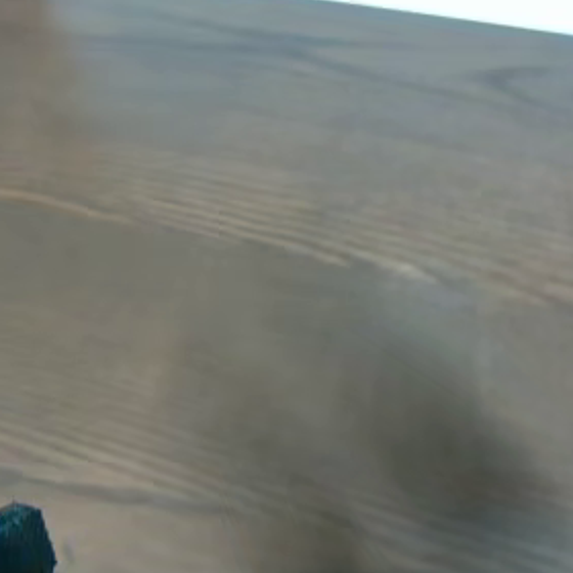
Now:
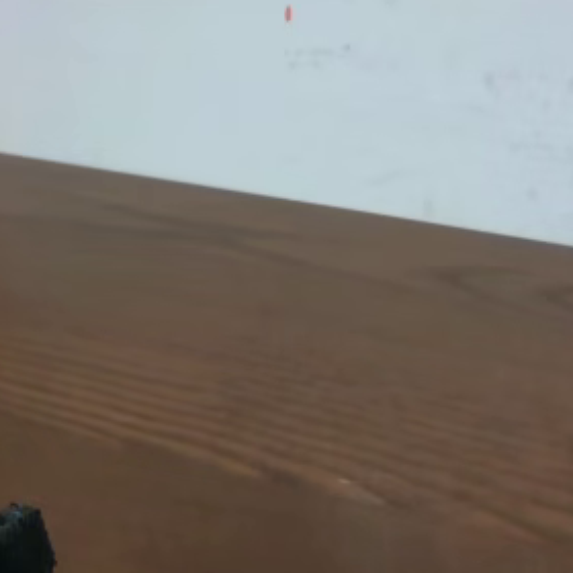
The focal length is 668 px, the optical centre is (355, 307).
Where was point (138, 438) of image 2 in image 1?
[253, 239]
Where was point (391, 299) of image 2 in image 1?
[443, 106]
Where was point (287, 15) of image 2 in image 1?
out of view
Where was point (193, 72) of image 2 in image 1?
out of view
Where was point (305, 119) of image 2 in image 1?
out of view
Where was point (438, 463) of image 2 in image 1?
[480, 251]
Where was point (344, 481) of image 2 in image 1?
[409, 266]
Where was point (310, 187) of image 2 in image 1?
out of view
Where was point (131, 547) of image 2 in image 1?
[264, 316]
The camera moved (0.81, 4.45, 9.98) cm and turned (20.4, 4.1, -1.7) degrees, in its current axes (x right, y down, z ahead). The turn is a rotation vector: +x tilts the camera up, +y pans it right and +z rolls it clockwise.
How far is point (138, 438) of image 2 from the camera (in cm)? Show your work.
Same point in image 1: (253, 239)
Lens distortion: small
With the camera's turn undone = (253, 239) rotated by (-20.4, -4.1, 1.7) degrees = (198, 478)
Parallax in x = 198 − 138 = 60 px
Pixels from centre = 198 − 355 = -157 px
Depth = (focal length × move right − pixels from centre × move ahead) / parallax = (668 × 0.81 − (-157) × 9.98) / 60 = (541.08 − (-1566.86)) / 60 = 2107.94 / 60 = 35.1 cm
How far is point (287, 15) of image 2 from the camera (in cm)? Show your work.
Same point in image 1: out of view, so can't triangulate
Depth ≈ 54.9 cm
